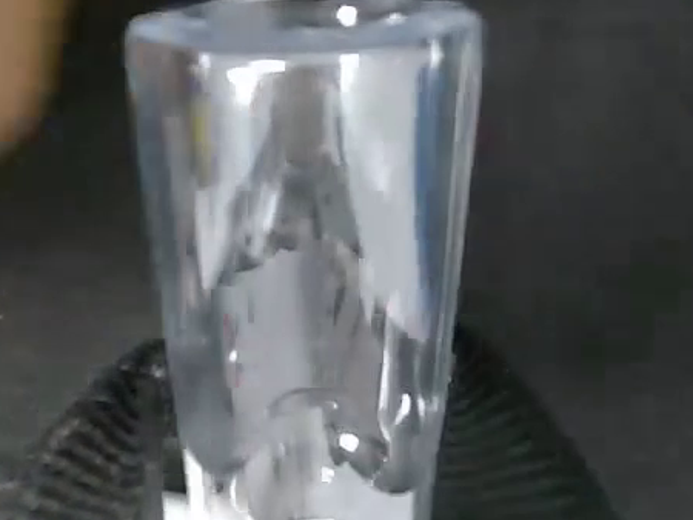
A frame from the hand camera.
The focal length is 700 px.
Operator: Range to the spot at pixel (82, 254) (centimeters)?
Robot: 11.8cm
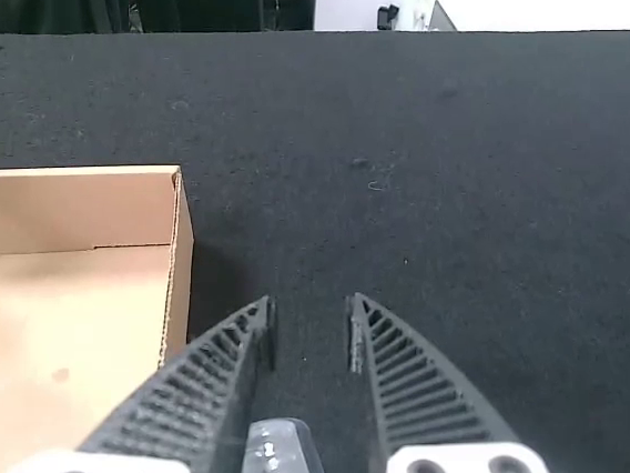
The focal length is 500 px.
Operator: Range to the spot at pixel (547, 192) (centimeters)?
Robot: 30.4cm
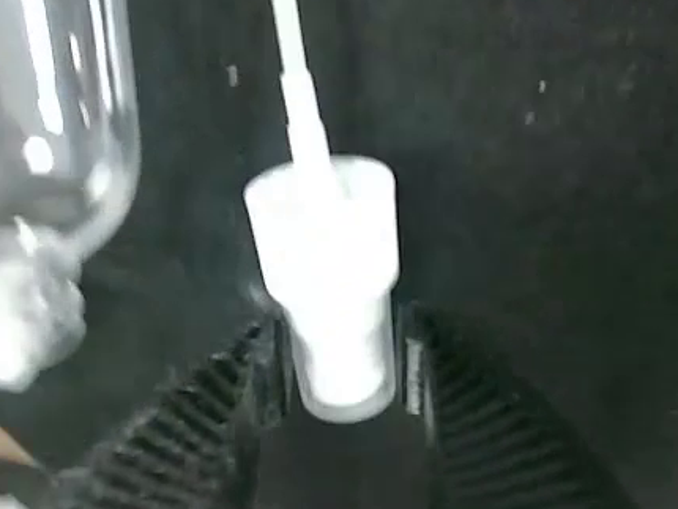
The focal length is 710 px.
Operator: Range to the thin dip tube located at (325, 268) (centimeters)?
Robot: 11.2cm
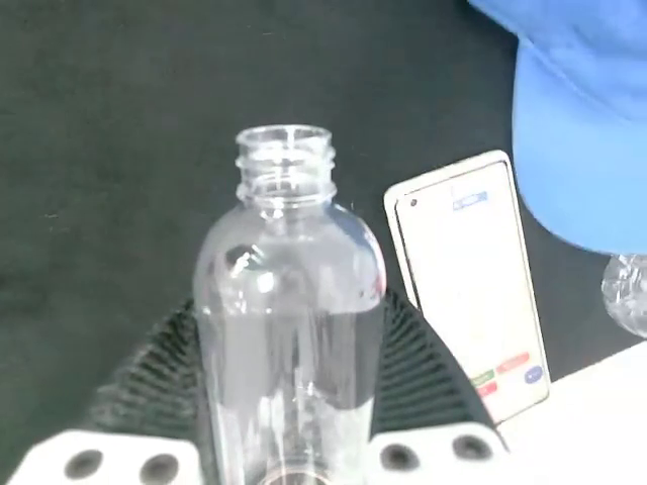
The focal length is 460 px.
Operator: Range to the phone located at (465, 284) (centimeters)?
Robot: 25.4cm
